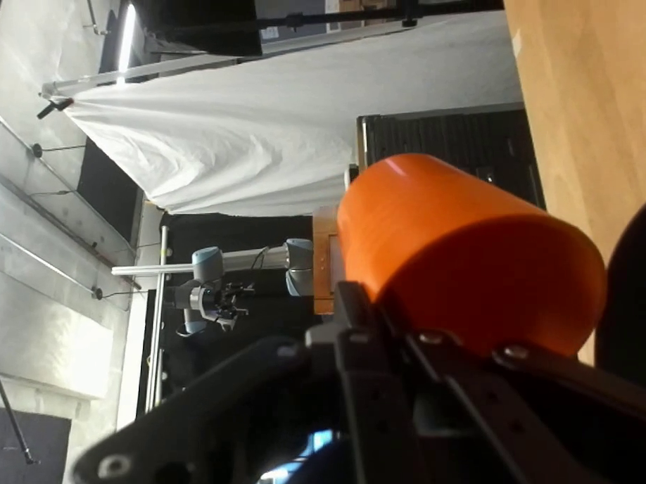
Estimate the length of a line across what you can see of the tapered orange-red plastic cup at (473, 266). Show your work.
Physical span: about 9.9 cm
Edge pixels: (341, 202), (595, 326)
Span in the image = sqrt((595 - 341)^2 + (326 - 202)^2) = 283 px
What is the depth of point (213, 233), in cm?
349.2
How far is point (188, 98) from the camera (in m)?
2.166
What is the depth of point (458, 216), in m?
0.148
